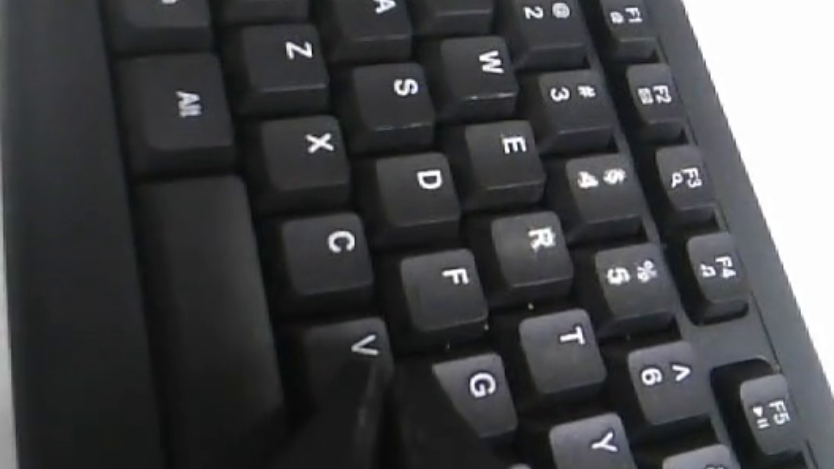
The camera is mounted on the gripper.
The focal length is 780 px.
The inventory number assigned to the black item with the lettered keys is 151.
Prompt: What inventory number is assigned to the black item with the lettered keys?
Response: Its assigned inventory number is 151.

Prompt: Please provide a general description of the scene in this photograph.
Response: The photograph is a close-up view of part of a black computer keyboard with white lettering, shown rotated sideways against a white background. Letter keys, number keys and several function keys are visible. A dark, blurred shape covers part of the view at the bottom.

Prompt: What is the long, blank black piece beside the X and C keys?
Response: The space bar.

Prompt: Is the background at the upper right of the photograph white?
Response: Yes, it is white.

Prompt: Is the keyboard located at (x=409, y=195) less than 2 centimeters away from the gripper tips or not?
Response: no

